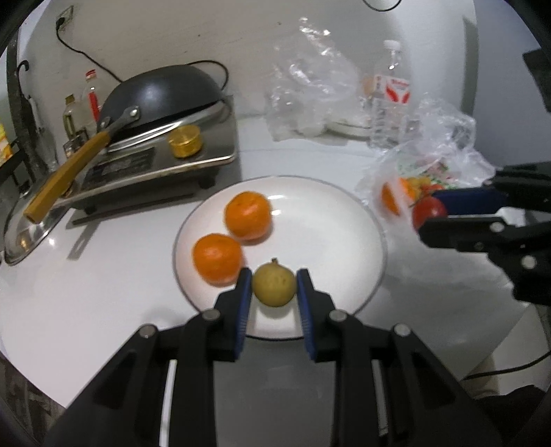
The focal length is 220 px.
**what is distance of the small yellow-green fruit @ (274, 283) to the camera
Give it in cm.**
Estimated at 10.7 cm.

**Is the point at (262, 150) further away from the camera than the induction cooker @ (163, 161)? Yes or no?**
Yes.

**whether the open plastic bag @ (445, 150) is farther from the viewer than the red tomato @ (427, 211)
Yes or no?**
Yes.

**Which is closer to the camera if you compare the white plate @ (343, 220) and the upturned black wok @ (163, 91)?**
Should be the white plate.

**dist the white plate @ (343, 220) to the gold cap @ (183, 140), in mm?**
I get 186 mm.

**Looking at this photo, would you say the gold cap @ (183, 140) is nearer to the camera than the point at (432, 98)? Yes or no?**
Yes.

